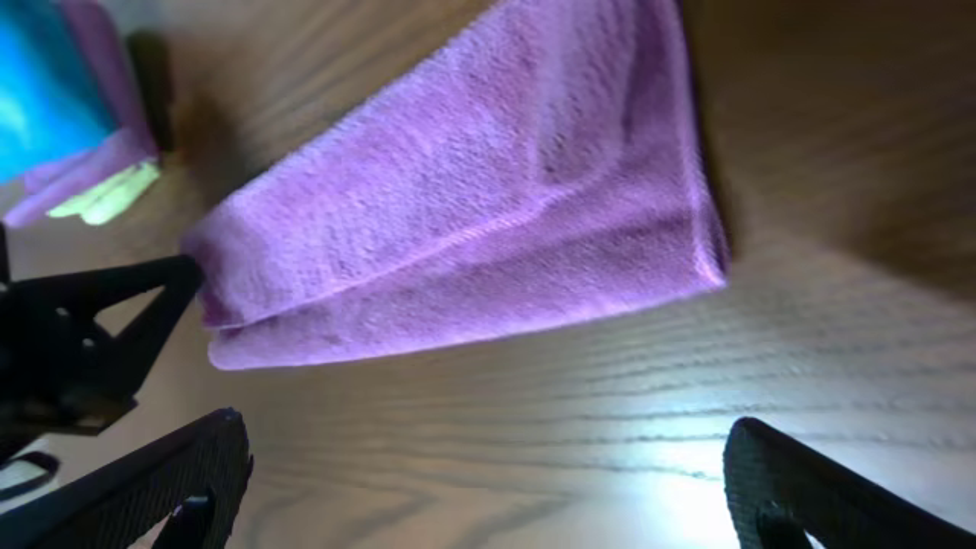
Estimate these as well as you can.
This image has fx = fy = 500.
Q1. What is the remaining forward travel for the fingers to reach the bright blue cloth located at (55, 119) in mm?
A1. 254 mm.

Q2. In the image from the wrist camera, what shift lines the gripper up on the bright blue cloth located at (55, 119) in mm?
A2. 277 mm to the left, then 30 mm up.

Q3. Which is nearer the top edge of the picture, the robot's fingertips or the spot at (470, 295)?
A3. The spot at (470, 295).

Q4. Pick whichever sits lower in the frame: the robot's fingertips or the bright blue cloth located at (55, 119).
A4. The robot's fingertips.

